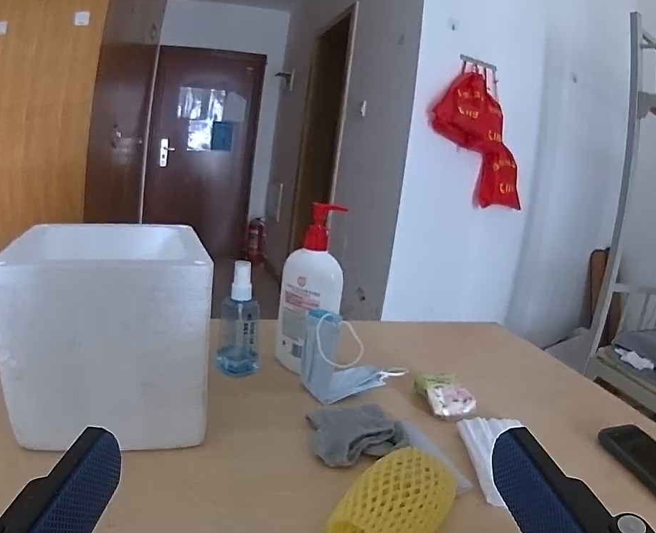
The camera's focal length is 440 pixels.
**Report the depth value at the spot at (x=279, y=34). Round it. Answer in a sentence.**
From the lens, the spot at (x=279, y=34) is about 3.91 meters away.

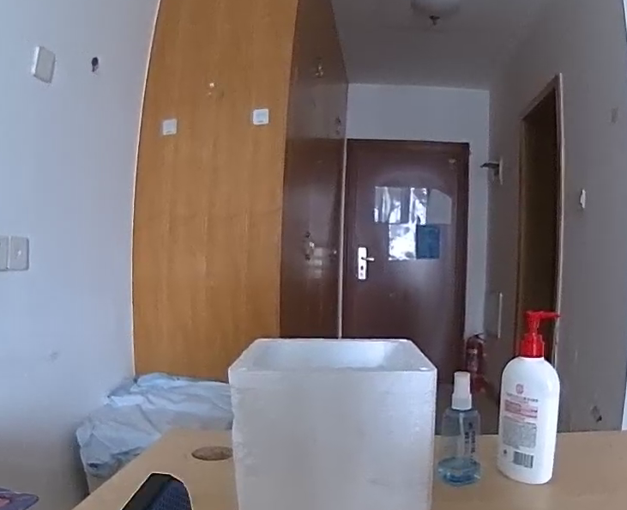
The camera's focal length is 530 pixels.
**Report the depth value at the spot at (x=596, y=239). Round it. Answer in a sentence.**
From the lens, the spot at (x=596, y=239) is about 1.98 meters away.

